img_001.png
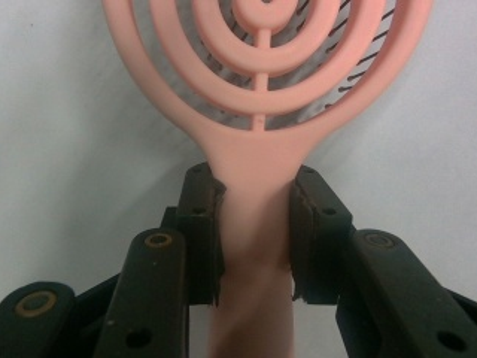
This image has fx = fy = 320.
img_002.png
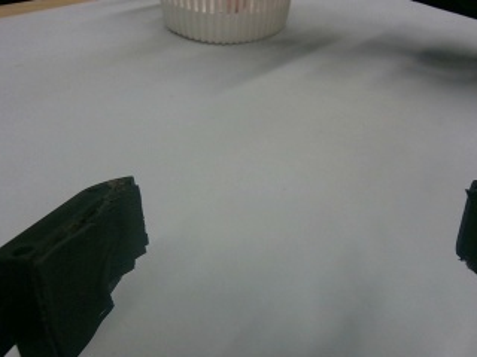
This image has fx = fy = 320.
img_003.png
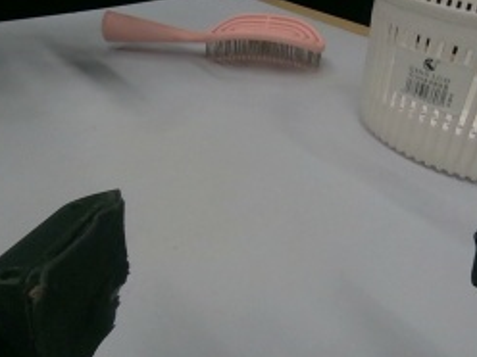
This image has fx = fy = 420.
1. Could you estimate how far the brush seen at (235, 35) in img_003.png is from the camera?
From the look of it, the brush seen at (235, 35) in img_003.png is 411 millimeters from the camera.
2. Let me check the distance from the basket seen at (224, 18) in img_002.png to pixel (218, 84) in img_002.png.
The Euclidean distance from the basket seen at (224, 18) in img_002.png to pixel (218, 84) in img_002.png measures 80 millimeters.
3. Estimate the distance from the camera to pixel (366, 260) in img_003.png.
Pixel (366, 260) in img_003.png has a depth from the camera of 208 millimeters.
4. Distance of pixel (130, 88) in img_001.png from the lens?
The depth of pixel (130, 88) in img_001.png is 104 millimeters.
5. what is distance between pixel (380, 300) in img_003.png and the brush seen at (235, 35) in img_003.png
Pixel (380, 300) in img_003.png and the brush seen at (235, 35) in img_003.png sit about 304 millimeters from each other.
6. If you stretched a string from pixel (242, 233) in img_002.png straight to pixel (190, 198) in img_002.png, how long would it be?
Between pixel (242, 233) in img_002.png and pixel (190, 198) in img_002.png, the distance is 38 millimeters.
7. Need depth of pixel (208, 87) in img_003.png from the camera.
The depth of pixel (208, 87) in img_003.png is 378 millimeters.
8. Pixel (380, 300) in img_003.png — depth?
The camera depth at pixel (380, 300) in img_003.png is 188 millimeters.
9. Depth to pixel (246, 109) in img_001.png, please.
The image puts pixel (246, 109) in img_001.png at a depth of 70 millimeters.
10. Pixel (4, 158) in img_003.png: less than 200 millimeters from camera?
No
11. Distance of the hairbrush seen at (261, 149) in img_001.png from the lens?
In camera coordinates, the hairbrush seen at (261, 149) in img_001.png has a depth of 74 millimeters.
